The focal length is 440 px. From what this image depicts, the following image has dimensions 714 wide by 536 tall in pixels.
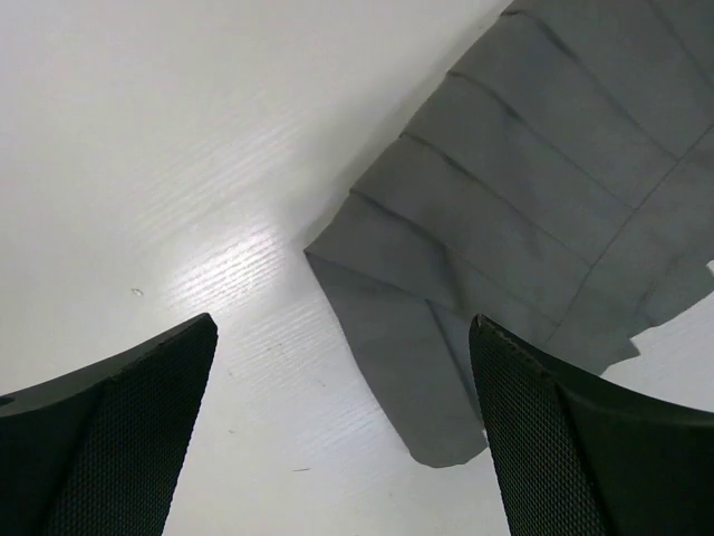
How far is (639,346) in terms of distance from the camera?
12.12 inches

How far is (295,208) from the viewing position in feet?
0.93

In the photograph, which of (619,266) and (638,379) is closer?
(619,266)

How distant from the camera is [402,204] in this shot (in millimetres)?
262

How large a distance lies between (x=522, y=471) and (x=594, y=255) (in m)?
0.21

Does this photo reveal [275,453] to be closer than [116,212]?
No

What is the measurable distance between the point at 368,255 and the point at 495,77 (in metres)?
0.13

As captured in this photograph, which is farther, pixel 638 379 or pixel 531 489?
pixel 638 379

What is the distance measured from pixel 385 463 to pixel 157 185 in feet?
0.81

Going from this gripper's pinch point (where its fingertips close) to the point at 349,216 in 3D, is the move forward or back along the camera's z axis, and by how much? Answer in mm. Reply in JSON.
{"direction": "forward", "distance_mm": 125}

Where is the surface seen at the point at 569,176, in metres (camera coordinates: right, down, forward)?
(0.131, -0.059, 0.269)

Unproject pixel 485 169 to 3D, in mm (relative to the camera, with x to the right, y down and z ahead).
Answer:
(76, -61, 257)

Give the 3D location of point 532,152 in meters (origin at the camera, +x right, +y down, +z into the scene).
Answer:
(0.106, -0.072, 0.263)

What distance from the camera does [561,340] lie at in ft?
0.91

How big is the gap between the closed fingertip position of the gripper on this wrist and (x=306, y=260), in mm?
145

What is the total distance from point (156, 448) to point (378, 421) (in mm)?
225

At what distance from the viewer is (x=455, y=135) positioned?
255 millimetres

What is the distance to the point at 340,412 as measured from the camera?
1.017 feet

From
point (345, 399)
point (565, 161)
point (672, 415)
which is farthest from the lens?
point (345, 399)

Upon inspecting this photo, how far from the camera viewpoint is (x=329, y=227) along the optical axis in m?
0.28

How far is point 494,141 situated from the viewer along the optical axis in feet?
0.84

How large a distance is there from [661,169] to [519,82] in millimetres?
104

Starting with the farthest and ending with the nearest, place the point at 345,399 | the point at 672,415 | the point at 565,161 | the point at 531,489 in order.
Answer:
the point at 345,399 → the point at 565,161 → the point at 531,489 → the point at 672,415

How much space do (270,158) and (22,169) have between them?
157 mm

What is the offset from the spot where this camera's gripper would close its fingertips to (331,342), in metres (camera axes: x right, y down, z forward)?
(-0.011, 0.031, 0.151)

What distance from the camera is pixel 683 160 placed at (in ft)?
0.86

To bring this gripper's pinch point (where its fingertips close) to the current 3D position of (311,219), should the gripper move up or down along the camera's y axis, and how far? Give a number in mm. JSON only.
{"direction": "up", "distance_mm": 51}
